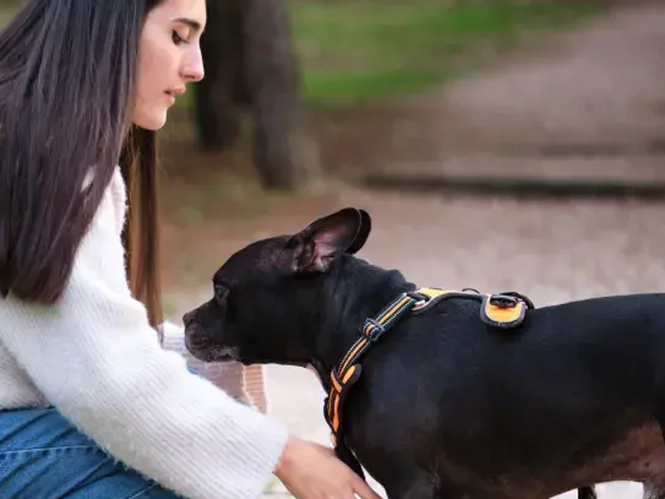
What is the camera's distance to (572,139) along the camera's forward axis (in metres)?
18.4

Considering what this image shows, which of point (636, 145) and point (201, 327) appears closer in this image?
point (201, 327)

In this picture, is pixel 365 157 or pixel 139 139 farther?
pixel 365 157

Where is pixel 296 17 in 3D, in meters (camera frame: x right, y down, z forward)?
(-0.71, -4.60, 31.61)

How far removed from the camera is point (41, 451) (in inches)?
146

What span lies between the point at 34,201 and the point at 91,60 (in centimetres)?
38

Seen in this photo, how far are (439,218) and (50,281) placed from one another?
1065 cm

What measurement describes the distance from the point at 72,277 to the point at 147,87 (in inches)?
23.7

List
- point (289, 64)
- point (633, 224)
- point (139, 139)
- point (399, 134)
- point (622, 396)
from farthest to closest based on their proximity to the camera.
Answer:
point (399, 134) → point (289, 64) → point (633, 224) → point (139, 139) → point (622, 396)

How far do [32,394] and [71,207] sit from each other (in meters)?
0.54

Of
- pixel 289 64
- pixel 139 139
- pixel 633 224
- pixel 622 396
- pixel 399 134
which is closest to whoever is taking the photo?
pixel 622 396

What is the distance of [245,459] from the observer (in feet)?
11.9

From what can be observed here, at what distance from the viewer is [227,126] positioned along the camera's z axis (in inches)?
737

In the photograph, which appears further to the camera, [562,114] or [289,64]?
[562,114]

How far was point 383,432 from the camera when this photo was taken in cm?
365

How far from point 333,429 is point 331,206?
11044 mm

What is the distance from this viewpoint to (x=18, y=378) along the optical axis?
3760 millimetres

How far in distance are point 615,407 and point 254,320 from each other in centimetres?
94

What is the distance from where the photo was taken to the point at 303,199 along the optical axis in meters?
15.5

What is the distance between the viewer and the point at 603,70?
23832mm

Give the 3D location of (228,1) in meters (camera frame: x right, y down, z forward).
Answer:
(-1.27, -3.01, 19.35)

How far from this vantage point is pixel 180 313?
9.81m

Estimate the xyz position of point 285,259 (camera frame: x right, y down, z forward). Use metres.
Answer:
(-0.11, 0.02, 3.89)
